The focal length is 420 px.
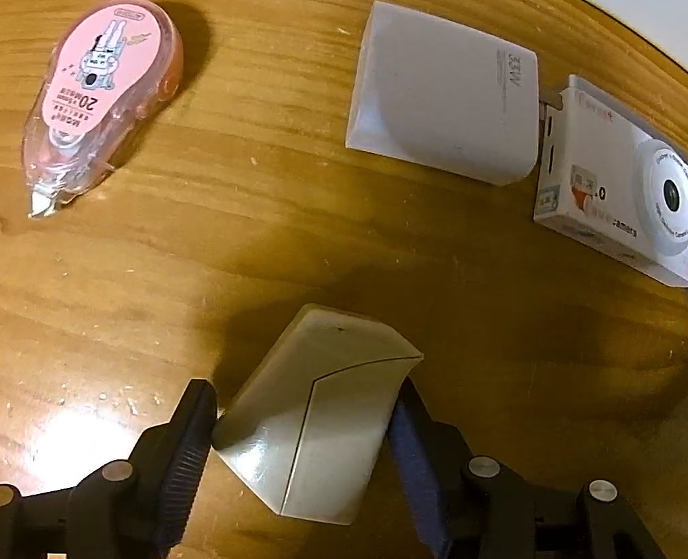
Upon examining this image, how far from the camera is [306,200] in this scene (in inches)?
5.00

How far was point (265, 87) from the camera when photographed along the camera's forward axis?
0.125 meters

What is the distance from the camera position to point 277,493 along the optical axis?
0.331 feet

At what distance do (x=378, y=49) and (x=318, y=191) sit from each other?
0.155 ft

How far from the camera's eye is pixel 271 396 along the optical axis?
0.322 feet

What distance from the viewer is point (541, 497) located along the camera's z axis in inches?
2.81

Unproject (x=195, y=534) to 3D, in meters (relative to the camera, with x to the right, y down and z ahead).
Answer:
(-0.051, 0.092, 0.123)

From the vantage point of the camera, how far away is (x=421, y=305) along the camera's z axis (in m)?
0.132

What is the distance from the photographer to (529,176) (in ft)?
0.451

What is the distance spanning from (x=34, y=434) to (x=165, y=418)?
56 mm

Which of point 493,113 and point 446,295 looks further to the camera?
point 446,295

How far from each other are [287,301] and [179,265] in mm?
35

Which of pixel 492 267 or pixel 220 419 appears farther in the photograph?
pixel 492 267

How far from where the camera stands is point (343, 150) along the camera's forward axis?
0.128 metres

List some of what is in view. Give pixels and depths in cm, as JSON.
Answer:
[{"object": "pink correction tape", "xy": [106, 94], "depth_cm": 10.2}, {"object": "white charger", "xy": [445, 94], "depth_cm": 10.5}]

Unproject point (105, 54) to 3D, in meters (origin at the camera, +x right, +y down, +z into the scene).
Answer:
(-0.072, -0.071, 0.101)

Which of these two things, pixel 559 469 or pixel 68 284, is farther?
pixel 559 469

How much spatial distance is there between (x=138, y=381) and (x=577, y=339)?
0.157 meters
